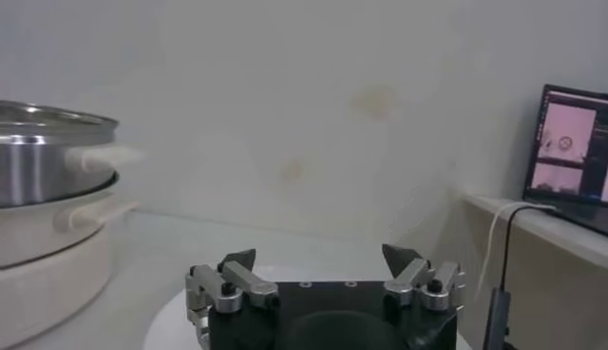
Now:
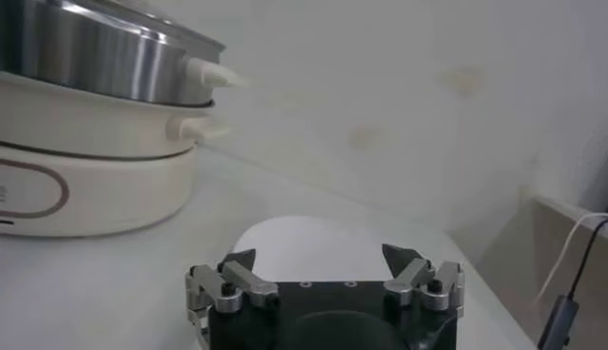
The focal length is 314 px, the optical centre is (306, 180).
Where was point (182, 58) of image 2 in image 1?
[64, 151]
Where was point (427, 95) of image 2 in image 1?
[345, 123]
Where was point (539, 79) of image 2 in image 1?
[438, 92]
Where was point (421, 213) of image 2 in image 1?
[364, 233]
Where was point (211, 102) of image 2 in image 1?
[114, 178]
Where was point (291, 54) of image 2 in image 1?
[208, 106]
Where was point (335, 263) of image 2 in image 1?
hidden
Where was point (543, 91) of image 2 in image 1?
[445, 102]
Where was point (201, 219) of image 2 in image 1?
[129, 296]
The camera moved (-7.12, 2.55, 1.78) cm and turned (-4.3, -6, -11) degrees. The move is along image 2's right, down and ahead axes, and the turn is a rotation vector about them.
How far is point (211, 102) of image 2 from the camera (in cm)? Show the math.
Match in image 1: (114, 178)
Lens distortion: small
Corrected for the turn = (114, 178) rotated by (4.3, 6, 11) degrees = (161, 123)
Disparity in x = 161 − 211 = -50 px
Pixels from centre = 161 − 306 = -145 px
Depth = (focal length × move right − pixels from centre × move ahead) / disparity = (314 × (-7.12) − (-145) × 1.78) / (-50) = (-2235.68 − (-258.1)) / (-50) = -1977.58 / (-50) = 39.6 cm
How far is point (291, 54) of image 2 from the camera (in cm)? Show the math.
Match in image 1: (208, 106)
Lens distortion: small
Corrected for the turn = (208, 106) rotated by (4.3, 6, 11) degrees = (259, 69)
Disparity in x = 259 − 291 = -32 px
Pixels from centre = 259 − 306 = -47 px
Depth = (focal length × move right − pixels from centre × move ahead) / disparity = (314 × (-7.12) − (-47) × 1.78) / (-32) = (-2235.68 − (-83.66)) / (-32) = -2152.02 / (-32) = 67.3 cm
